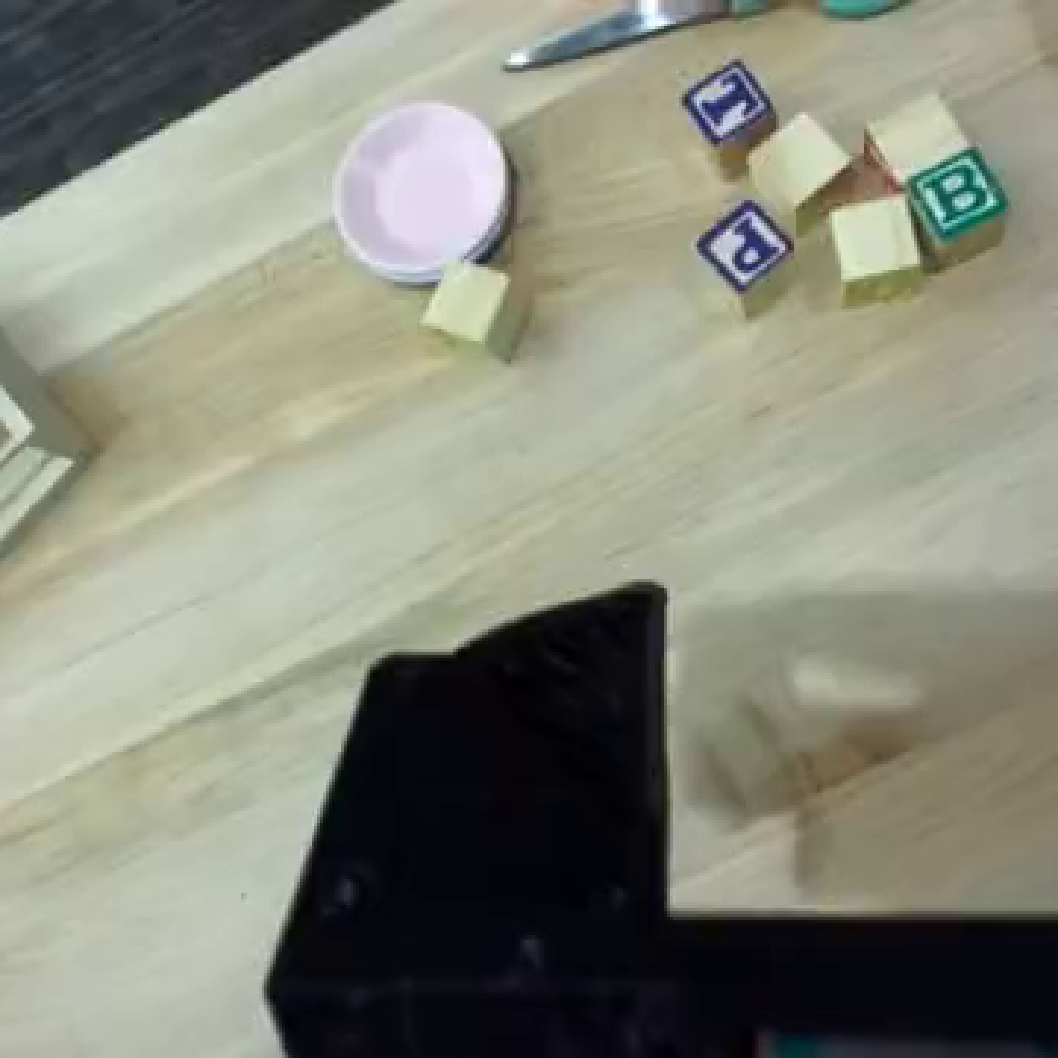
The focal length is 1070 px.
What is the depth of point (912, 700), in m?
0.408
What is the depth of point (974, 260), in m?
0.435
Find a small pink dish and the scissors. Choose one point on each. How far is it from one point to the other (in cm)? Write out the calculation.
Small pink dish: pixel (424, 186), depth ≈ 47.9 cm
Scissors: pixel (574, 42), depth ≈ 48.1 cm
Offset across the image ≈ 9.3 cm
Depth offset = 48.1 - 47.9 = 0.2 cm
Total distance = sqrt(offset across the image^2 + depth offset^2) = sqrt(9.3^2 + 0.2^2) = 9.3 cm
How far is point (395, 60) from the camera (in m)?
0.504
